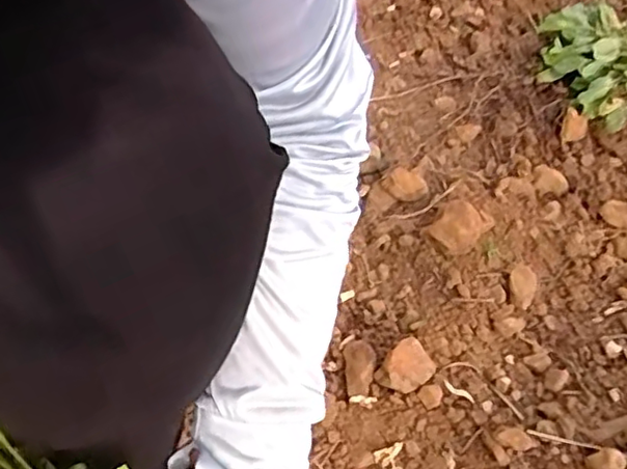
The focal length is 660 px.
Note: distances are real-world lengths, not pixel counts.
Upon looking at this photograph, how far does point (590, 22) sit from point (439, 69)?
20.8 centimetres

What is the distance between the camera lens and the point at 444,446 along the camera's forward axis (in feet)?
2.050

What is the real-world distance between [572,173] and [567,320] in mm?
199

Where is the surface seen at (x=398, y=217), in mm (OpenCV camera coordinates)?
(105, -21, 815)

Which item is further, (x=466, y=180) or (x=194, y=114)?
(x=466, y=180)

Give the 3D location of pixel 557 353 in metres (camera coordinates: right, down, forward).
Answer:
(0.251, 0.122, 0.677)

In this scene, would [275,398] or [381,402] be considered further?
[381,402]

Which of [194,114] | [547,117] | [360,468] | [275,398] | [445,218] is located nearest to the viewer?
[194,114]

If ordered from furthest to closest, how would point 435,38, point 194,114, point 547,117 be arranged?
point 435,38 → point 547,117 → point 194,114

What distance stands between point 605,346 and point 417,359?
0.197 m

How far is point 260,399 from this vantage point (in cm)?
33.8

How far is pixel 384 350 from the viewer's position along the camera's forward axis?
70.6 centimetres

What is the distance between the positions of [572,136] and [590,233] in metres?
0.152

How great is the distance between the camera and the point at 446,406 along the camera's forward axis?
2.095ft

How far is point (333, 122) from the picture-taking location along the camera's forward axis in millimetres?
342

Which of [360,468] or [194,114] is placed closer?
[194,114]

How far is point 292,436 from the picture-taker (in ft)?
1.133

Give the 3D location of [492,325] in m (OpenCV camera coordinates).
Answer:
(0.191, 0.097, 0.704)

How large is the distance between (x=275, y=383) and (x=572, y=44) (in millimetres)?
710

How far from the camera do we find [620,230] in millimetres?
743

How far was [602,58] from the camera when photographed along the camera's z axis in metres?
0.820

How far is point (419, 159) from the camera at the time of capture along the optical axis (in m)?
0.861

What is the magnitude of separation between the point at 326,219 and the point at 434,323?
385 mm
